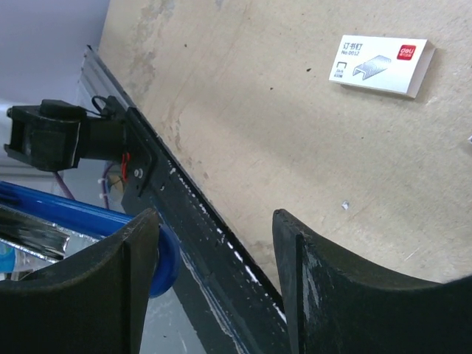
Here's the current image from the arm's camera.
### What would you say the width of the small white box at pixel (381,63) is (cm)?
3.1 cm

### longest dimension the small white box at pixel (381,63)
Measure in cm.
5.4 cm

